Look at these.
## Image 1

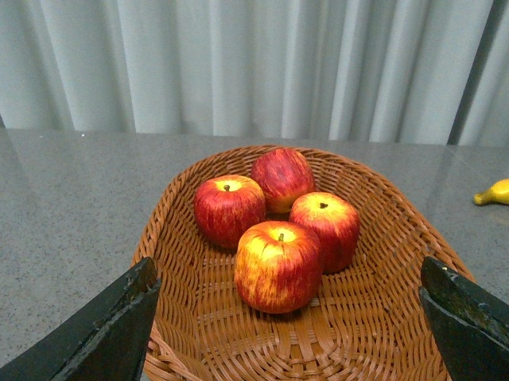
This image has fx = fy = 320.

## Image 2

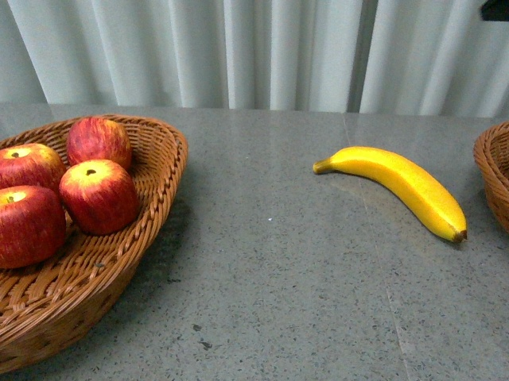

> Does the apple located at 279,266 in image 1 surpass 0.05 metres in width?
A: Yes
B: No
A
